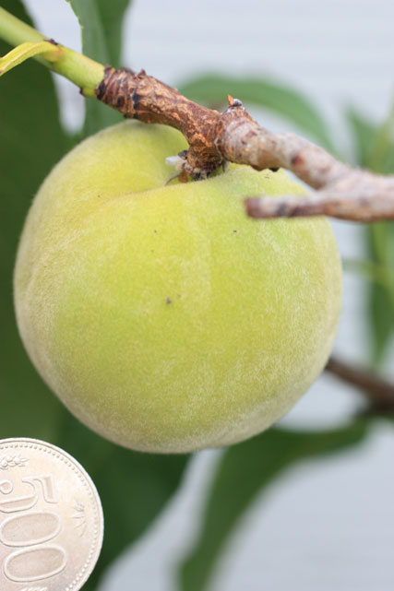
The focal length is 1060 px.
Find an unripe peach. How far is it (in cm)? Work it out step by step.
Position in the image: (173, 296)
Opposite edges: (34, 199), (303, 390)
Apparent size = sqrt((303 - 34)**2 + (390 - 199)**2) = 330 px
True size ~ 5.2 cm
Depth = focal length * true size / apparent size = 1060 * 5.2 / 330 = 16.7 cm
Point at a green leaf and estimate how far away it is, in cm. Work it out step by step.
Position in the image: (261, 98)
Opposite edges: (182, 83), (324, 122)
Apparent size = sqrt((324 - 182)**2 + (122 - 83)**2) = 147 px
True size ~ 3.7 cm
Depth = focal length * true size / apparent size = 1060 * 3.7 / 147 = 26.7 cm
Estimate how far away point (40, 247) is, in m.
0.175
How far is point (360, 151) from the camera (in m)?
0.301
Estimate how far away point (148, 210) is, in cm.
16.6
